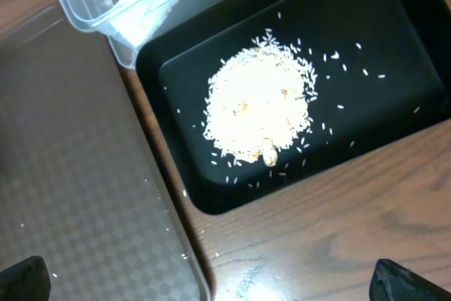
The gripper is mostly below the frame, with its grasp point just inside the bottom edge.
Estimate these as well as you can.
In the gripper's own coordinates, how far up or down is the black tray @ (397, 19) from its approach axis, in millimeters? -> The gripper's vertical error to the black tray @ (397, 19), expressed in its own frame, is 72 mm up.
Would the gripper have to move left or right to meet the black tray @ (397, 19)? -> In this image, the black tray @ (397, 19) sits on the gripper's right.
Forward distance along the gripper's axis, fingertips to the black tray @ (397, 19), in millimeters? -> For the fingertips to be even with the black tray @ (397, 19), the arm must advance 271 mm.
